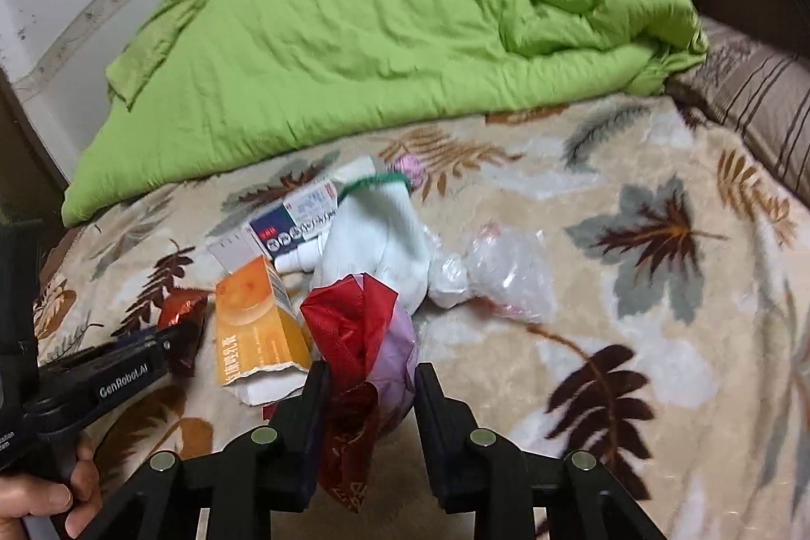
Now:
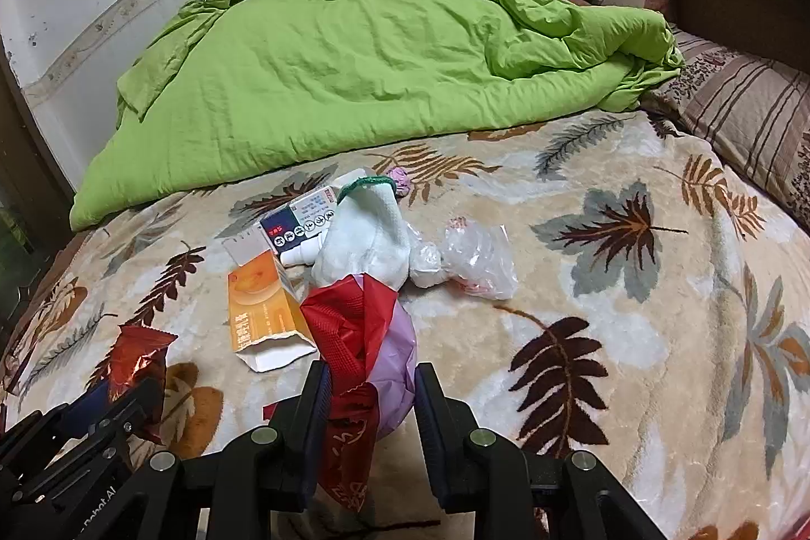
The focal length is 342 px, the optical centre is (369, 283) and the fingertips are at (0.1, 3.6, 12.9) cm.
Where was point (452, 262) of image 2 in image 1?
[480, 280]
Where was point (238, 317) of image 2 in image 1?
[225, 340]
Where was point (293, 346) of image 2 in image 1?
[289, 376]
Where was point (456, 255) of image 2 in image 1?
[487, 273]
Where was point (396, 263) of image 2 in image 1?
[413, 282]
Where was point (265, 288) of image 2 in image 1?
[256, 305]
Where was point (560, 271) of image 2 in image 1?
[601, 286]
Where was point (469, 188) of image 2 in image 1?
[493, 181]
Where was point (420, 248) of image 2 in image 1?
[441, 262]
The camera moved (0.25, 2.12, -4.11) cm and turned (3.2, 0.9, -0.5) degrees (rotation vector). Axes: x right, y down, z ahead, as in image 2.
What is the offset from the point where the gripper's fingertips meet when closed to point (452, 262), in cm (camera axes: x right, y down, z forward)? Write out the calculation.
Same point in image 1: (480, 280)
Lens distortion: small
Corrected for the turn = (480, 280) rotated by (-3.2, -0.9, 0.5) degrees = (474, 300)
Disparity in y = 300 − 262 = 38 px
Pixels from centre = 300 − 283 = 17 px
Depth = (focal length × move down − pixels from centre × move ahead) / disparity = (342 × 2.12 − 17 × (-4.11)) / 38 = (725.04 − (-69.87)) / 38 = 794.91 / 38 = 20.9 cm
Right of the camera = (x − centre x) × depth / focal length = (452 − 369) × 20.9 / 342 = 5.1 cm
Down from the camera = (y − centre y) × depth / focal length = (262 − 283) × 20.9 / 342 = -1.3 cm
Offset = (right, down, depth) − fingertips = (5.1, -1.3, 20.9) − (0.1, 3.6, 12.9) = (5.0, -4.9, 8.0) cm
Would the fingertips close on that exact spot? no
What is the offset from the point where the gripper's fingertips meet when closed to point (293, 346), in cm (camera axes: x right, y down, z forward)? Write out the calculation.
Same point in image 1: (289, 376)
Lens distortion: small
Corrected for the turn = (289, 376) rotated by (-3.2, -0.9, 0.5) degrees = (281, 397)
Disparity in y = 397 − 346 = 51 px
Pixels from centre = 397 − 283 = 114 px
Depth = (focal length × move down − pixels from centre × move ahead) / disparity = (342 × 2.12 − 114 × (-4.11)) / 51 = (725.04 − (-468.54)) / 51 = 1193.58 / 51 = 23.4 cm
Right of the camera ≈ -5.3 cm
Down from the camera ≈ 4.4 cm
Offset = (right, down, depth) − fingertips = (-5.3, 4.4, 23.4) − (0.1, 3.6, 12.9) = (-5.4, 0.8, 10.5) cm
Would the fingertips close on that exact spot? no
